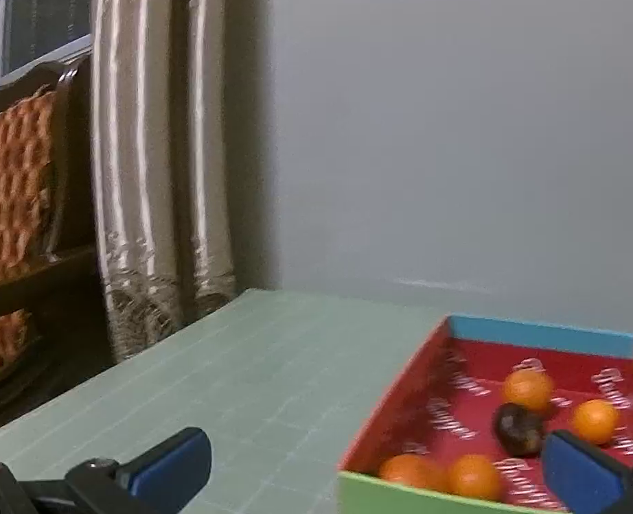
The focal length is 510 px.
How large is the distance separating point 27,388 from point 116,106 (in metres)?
0.440

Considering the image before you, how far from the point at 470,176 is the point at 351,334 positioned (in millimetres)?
249

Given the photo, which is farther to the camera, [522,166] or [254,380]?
[522,166]

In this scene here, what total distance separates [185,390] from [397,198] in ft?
1.223

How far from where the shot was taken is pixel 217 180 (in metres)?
0.698

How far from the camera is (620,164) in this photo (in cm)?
51.9

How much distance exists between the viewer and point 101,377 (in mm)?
451

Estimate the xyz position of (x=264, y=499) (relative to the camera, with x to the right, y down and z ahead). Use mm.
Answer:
(-34, 143, 281)

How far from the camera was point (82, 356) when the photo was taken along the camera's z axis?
29.33 inches

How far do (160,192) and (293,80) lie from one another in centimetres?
23.9

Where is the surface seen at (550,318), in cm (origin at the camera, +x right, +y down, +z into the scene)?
(29.2, 7.3, 59.0)

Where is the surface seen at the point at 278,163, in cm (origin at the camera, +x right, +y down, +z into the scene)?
(-5.7, -13.5, 73.5)

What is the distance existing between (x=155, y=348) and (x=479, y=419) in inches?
13.36

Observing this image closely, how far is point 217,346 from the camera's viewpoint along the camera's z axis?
1.726 feet

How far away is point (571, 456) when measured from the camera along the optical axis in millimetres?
110

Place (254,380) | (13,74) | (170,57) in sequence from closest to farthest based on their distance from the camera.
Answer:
(254,380), (170,57), (13,74)

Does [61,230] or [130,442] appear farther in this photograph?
[61,230]

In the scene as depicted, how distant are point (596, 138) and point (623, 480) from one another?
0.549m

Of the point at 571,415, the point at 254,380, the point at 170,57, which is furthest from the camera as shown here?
the point at 170,57

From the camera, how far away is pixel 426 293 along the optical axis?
0.664m

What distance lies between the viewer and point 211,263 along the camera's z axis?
0.708 m

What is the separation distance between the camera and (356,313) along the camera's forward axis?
604 millimetres

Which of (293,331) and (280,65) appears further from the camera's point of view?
(280,65)
